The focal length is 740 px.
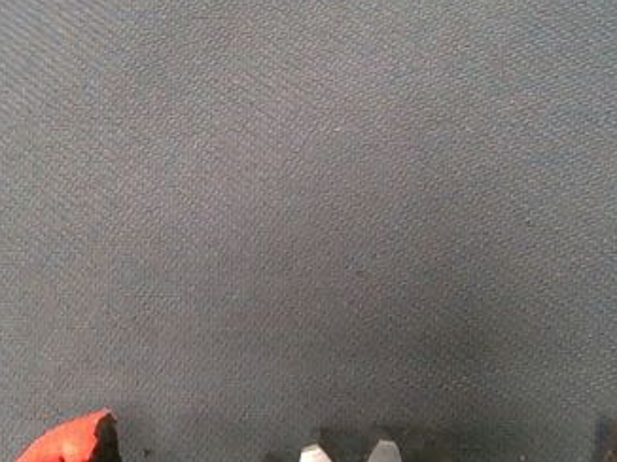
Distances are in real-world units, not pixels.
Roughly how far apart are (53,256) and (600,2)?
9.5 centimetres

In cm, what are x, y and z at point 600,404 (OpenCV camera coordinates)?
(4.3, 2.5, 10.8)

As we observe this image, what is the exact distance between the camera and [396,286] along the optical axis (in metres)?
0.112

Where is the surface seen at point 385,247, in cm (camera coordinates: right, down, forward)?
(1.2, 0.3, 11.3)

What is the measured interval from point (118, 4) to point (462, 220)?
65 millimetres

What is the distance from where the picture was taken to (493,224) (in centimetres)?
11.3

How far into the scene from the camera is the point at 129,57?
119 millimetres

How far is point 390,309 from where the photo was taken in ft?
0.366

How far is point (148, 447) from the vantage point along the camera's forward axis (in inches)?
4.32

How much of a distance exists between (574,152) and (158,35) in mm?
68

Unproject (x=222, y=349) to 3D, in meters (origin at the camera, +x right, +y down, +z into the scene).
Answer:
(-0.013, 0.018, 0.112)

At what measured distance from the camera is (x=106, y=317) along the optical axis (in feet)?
0.372

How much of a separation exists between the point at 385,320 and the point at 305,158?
28mm

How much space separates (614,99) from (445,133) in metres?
0.027

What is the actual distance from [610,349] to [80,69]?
3.66 inches

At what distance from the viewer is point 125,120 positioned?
118 millimetres

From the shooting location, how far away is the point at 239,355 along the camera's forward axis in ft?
0.366

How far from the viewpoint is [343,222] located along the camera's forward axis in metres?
0.114
